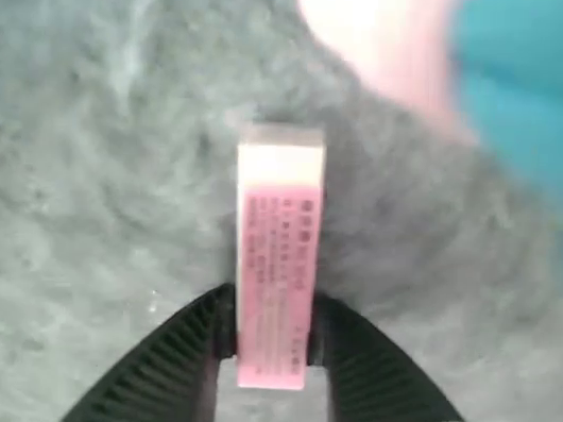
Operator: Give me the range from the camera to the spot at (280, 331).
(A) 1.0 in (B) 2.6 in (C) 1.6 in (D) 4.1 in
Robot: (D)
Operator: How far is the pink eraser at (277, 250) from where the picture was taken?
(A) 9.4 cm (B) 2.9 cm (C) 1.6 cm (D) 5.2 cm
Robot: (A)
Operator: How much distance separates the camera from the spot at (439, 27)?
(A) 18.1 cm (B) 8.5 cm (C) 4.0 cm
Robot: (B)
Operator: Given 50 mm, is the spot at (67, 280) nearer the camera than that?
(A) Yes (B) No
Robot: (B)
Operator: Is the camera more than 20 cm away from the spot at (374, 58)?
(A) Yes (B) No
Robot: (B)
